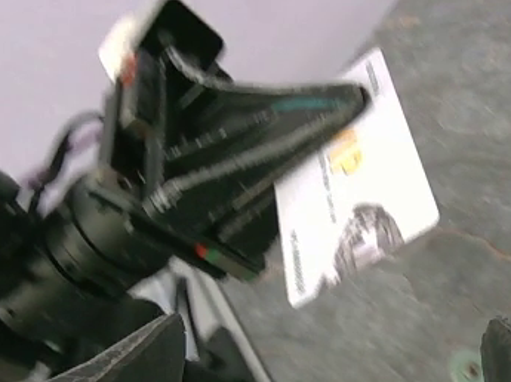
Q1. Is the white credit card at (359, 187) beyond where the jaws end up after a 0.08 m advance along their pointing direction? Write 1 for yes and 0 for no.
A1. 0

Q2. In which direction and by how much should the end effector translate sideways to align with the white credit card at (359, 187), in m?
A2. right: 0.009 m

